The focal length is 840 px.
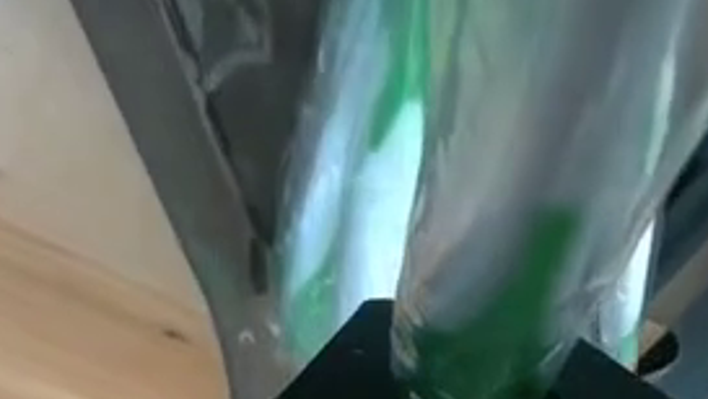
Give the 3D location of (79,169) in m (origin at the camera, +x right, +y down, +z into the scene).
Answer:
(-0.068, -0.007, 0.213)

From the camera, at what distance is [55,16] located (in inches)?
7.65

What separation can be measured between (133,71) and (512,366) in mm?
142

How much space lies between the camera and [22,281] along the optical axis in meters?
0.227

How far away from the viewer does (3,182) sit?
0.697ft

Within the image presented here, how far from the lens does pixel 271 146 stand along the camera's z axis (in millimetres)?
218

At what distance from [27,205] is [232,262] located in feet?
0.179

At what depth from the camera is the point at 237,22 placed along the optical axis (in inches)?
7.90

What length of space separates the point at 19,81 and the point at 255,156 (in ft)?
0.192

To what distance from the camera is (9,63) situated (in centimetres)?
19.8

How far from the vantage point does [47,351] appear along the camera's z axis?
9.41 inches

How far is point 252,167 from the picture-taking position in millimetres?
220

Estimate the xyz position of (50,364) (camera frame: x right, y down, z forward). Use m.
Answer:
(-0.085, 0.046, 0.241)

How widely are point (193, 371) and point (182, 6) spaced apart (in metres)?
0.109

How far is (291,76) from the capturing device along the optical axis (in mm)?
209

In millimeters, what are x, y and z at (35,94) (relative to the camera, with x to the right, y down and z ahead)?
(-75, -25, 202)

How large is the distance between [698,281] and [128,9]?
0.179m
